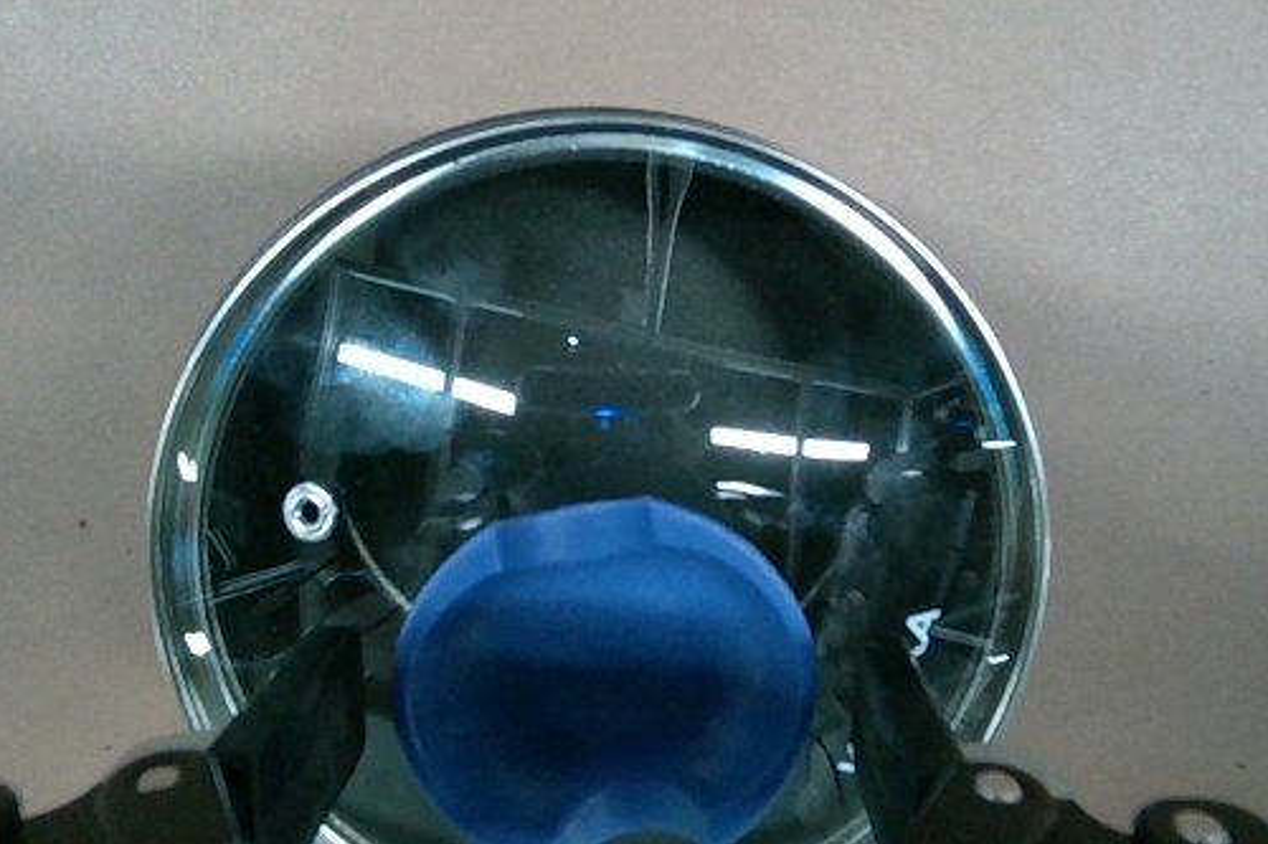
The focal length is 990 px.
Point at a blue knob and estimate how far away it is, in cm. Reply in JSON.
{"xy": [604, 685], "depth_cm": 14.5}
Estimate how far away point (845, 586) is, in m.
0.205
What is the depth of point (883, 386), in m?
0.208
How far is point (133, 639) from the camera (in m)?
0.273
